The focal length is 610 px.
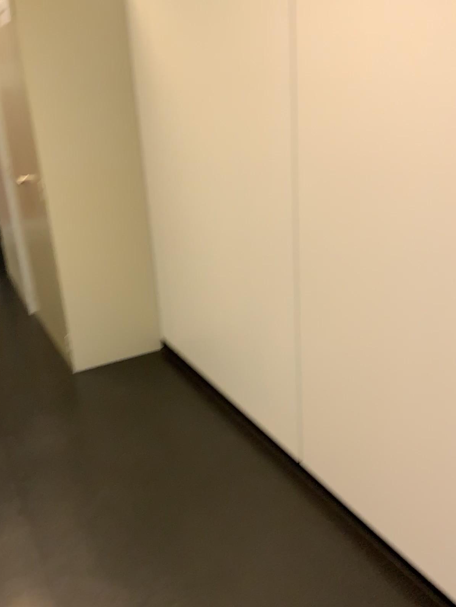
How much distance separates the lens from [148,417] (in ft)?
8.93

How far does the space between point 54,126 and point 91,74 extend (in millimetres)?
294

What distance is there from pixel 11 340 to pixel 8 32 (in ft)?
5.57

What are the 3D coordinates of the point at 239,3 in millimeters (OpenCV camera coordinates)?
(39, -969, 1952)

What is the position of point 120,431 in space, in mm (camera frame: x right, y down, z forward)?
(-465, 552, 2620)

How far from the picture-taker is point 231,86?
6.91 ft

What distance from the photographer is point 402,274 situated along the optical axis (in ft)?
5.10

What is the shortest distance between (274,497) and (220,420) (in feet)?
1.88

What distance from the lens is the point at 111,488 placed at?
2.26 meters

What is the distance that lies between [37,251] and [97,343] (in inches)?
27.8

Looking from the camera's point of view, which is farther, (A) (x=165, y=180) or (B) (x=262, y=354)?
(A) (x=165, y=180)

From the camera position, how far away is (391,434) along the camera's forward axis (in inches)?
68.7

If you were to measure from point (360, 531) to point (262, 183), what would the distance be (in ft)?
3.92

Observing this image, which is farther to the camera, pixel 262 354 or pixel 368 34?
pixel 262 354

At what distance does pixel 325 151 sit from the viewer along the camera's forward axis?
1.72 m

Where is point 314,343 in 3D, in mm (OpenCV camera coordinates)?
(283, 130, 2004)

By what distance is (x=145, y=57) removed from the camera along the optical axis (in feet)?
8.96

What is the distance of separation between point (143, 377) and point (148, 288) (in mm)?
493

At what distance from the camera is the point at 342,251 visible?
5.77ft

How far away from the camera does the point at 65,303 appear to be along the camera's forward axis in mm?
3072

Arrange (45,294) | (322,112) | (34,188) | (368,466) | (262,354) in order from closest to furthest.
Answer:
(322,112)
(368,466)
(262,354)
(34,188)
(45,294)

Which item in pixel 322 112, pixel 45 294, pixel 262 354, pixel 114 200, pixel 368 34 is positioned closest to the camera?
pixel 368 34

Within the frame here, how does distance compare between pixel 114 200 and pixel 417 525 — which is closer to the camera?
pixel 417 525
